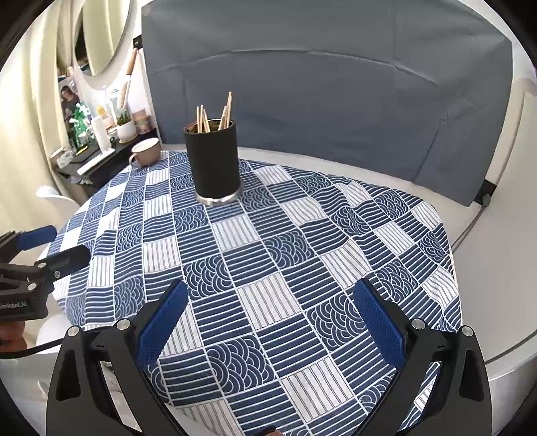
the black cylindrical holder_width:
9.9 cm.
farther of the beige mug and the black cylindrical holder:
The beige mug.
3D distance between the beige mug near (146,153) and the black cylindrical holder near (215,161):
34.7 cm.
